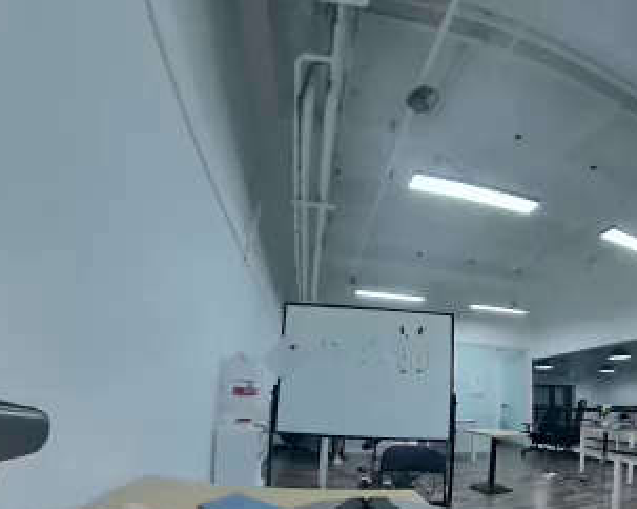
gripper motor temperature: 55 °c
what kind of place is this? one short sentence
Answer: it looks like an open office space.
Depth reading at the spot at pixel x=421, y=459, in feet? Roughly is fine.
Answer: Approx. 6 ft
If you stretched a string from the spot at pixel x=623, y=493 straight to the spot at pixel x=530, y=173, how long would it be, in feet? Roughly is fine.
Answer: Approx. 13 ft
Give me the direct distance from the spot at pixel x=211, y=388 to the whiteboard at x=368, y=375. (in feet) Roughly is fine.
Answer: Approx. 3 ft
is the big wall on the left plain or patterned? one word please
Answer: plain
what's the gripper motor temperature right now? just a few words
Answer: 55 °c
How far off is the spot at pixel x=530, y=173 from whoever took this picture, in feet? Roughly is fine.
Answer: Approx. 10 ft
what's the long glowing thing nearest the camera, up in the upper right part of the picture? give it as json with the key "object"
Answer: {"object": "ceiling light"}
